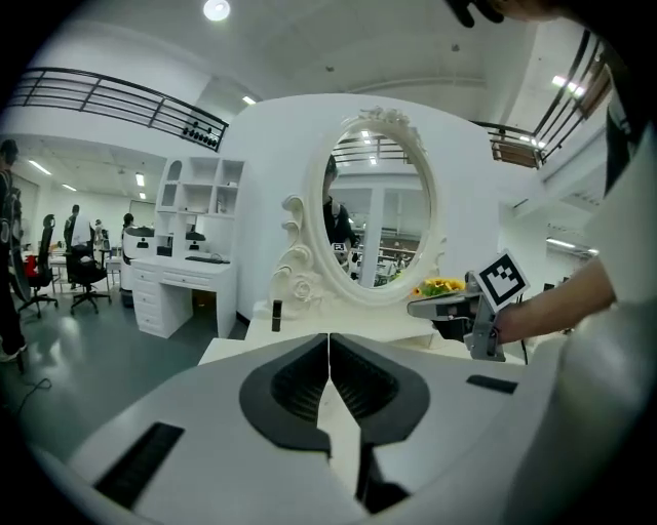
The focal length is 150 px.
1. What's the distance to pixel (241,234) from the camera position in m?
About 1.62 metres
2. What's the distance to pixel (240,216) from the camera position in m?
About 1.54 metres
3. What's the distance to pixel (201,260) from the camera position in m?
About 1.44 metres
4. What's the distance to pixel (293,236) from the camera position in m?
About 0.38 metres
5. What's the distance to pixel (194,253) from the camera position in m?
About 1.62 metres
